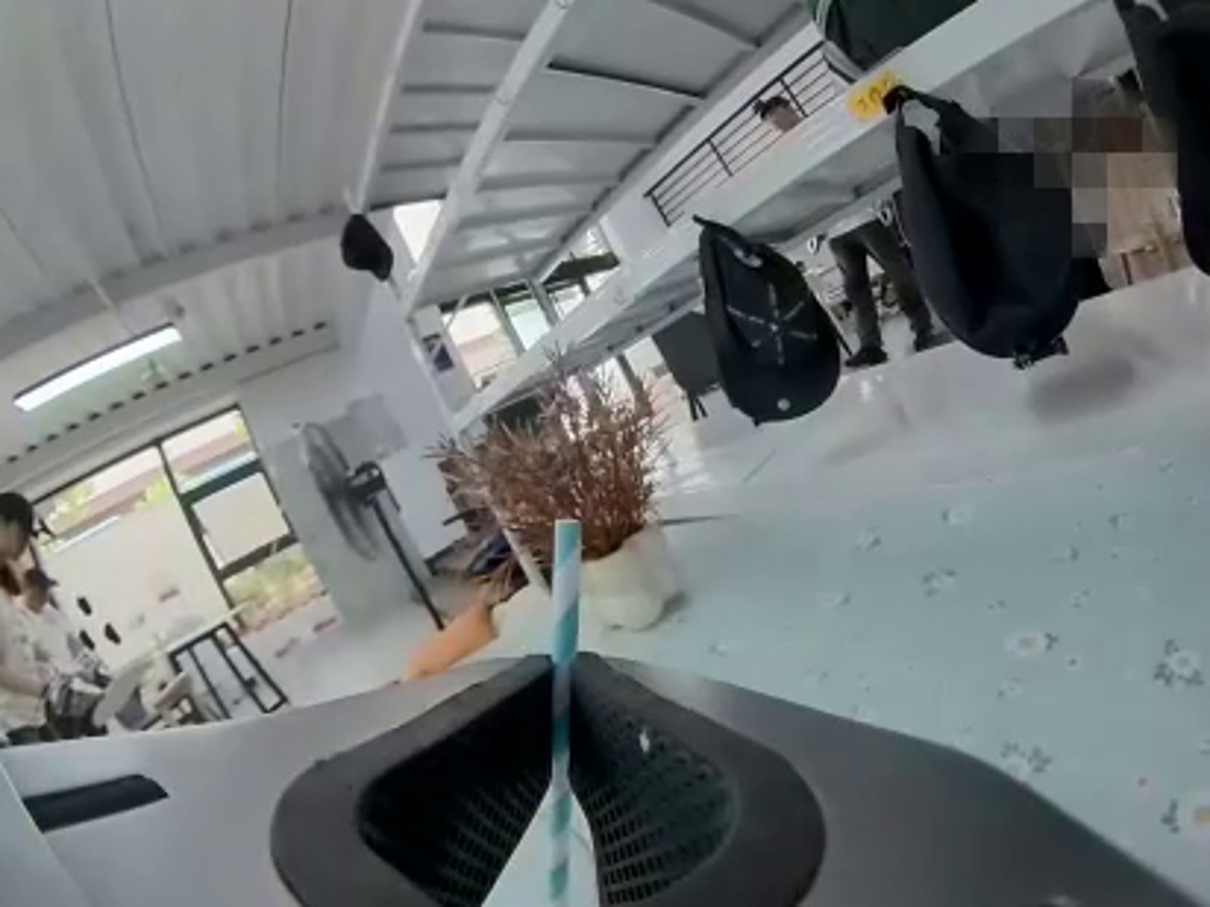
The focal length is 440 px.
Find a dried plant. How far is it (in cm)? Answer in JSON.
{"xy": [582, 465], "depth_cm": 37.5}
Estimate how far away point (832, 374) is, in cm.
46.5
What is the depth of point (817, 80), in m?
3.45
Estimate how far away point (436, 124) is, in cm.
116.6
